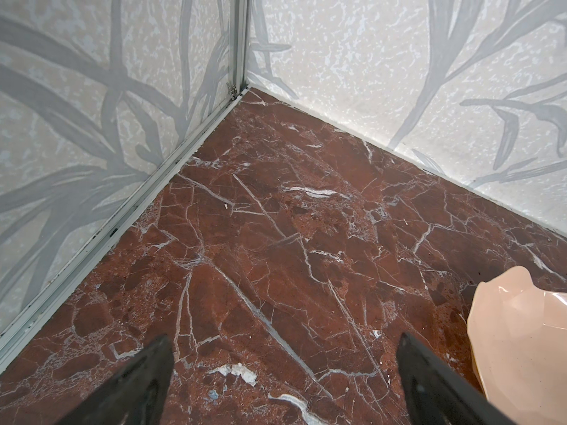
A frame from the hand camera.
From the viewpoint of this photo, the spot at pixel x=489, y=240 is 463 mm away.
Along the camera's viewing axis, the spot at pixel x=18, y=56 is 205 mm out.
The estimated depth of the spot at pixel x=84, y=275 from the camera is 295 mm.
The spot at pixel x=210, y=165 sits 411 mm from the camera.
